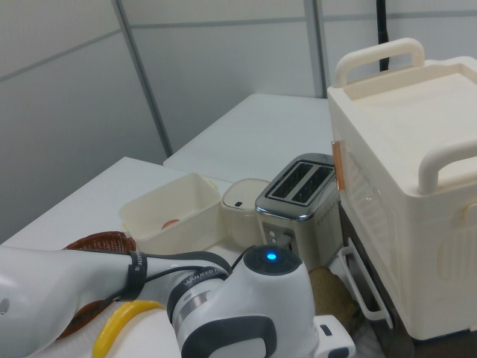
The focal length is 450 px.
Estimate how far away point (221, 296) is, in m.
0.531
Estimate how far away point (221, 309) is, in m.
0.520
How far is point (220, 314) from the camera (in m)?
0.518
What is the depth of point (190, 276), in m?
0.590
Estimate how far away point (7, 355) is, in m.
0.433
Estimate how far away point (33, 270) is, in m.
0.445
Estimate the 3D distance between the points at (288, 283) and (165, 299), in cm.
18.2
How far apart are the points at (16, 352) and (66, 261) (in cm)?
9.9
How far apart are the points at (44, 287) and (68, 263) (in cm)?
5.1
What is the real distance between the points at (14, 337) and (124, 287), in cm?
16.8
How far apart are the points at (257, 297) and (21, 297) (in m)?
0.246
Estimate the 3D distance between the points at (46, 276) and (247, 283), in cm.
21.6
